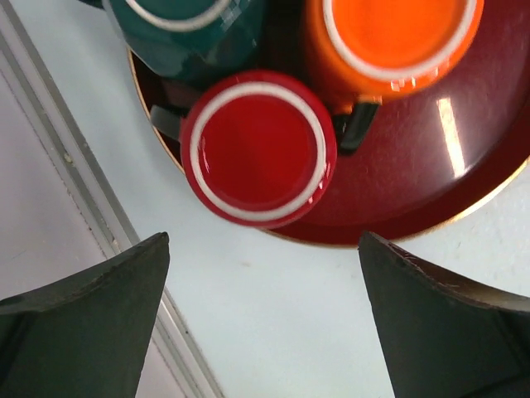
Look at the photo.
Prompt: Which would a lidar pulse from the camera bounce back from sooner: the side wall rail at column 75, row 174 or the red mug at column 258, row 149?
Response: the red mug

Prompt: In a depth image where larger numbers mean farther from the camera, which would have the smaller value, the side wall rail at column 75, row 174 or the red mug at column 258, row 149?
Response: the red mug

Prompt: Seen from the camera, does reaching the side wall rail at column 75, row 174 from its right put the hand between the red mug at column 258, row 149 and the side wall rail at column 75, row 174?
Response: yes

Prompt: Taking x as the pixel column, increasing rightward, which object would argmax over x return: the red mug at column 258, row 149 or the side wall rail at column 75, row 174?
Response: the red mug

